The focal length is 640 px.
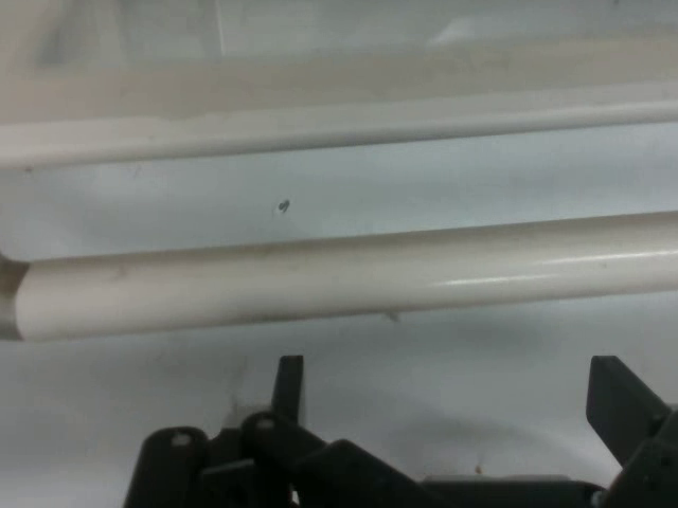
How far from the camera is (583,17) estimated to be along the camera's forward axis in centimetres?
31.1

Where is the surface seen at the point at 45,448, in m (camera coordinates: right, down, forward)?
(-0.126, 0.084, 0.277)

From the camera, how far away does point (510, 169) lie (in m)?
0.30

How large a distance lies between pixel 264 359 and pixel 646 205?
0.18 m

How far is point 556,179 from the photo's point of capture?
0.30 m

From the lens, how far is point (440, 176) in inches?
11.79

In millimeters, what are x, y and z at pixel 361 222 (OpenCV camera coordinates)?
(10, -14, 295)

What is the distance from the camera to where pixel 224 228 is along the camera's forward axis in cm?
29.7

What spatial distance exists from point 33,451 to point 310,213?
0.16 metres

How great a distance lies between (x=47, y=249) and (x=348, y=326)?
0.14 m

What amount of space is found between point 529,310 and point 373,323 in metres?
0.07

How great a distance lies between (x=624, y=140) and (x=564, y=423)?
13.4 cm

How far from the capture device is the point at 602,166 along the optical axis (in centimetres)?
29.8

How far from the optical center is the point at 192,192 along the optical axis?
0.995ft

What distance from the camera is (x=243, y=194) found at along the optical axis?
302 millimetres

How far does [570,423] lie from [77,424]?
0.21 meters

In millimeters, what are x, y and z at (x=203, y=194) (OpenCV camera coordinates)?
(-64, -28, 303)

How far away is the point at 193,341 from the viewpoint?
0.29 metres
